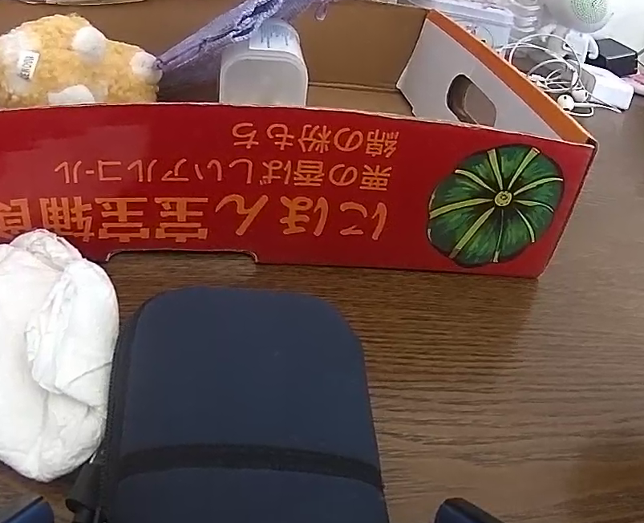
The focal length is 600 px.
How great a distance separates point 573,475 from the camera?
17.8cm

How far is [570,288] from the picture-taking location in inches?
10.50

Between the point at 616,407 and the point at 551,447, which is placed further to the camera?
the point at 616,407

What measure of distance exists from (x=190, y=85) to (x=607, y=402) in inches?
9.79

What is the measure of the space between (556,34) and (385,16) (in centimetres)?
33.8

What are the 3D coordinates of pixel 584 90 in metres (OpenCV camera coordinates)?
(0.256, -0.173, 0.530)

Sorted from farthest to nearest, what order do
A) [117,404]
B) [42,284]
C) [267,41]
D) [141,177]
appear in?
[267,41]
[141,177]
[42,284]
[117,404]

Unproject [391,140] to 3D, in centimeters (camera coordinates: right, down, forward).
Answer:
(2.5, -4.4, 21.2)

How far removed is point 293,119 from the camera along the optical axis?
20.1 centimetres

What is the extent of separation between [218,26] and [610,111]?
430 mm

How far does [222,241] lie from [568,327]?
5.85 inches

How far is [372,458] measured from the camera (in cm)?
14.4

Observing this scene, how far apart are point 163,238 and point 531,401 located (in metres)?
0.150

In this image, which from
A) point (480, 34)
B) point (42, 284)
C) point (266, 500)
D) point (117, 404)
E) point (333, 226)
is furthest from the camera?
point (480, 34)

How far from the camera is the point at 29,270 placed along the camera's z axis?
186 mm

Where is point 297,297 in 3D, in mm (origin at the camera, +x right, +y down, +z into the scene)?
(-8, 11, 185)

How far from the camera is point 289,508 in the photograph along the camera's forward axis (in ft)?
0.396

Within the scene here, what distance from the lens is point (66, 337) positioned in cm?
16.5

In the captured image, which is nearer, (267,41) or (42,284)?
(42,284)

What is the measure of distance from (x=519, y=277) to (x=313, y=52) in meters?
0.232

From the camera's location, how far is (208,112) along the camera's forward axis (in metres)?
0.194

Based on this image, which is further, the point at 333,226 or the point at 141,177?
the point at 333,226

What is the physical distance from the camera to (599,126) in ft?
1.603
